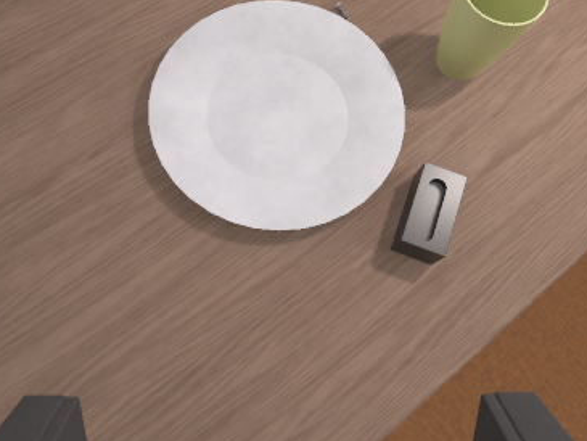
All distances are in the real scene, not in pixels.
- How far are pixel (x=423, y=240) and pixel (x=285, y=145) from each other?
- 13.9 cm.
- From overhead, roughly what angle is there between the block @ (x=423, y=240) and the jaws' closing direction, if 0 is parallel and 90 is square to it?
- 69°.
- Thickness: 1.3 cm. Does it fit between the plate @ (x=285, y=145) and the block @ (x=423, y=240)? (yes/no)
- Yes.
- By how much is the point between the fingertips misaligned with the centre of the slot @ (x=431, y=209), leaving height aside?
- 18.0 cm.
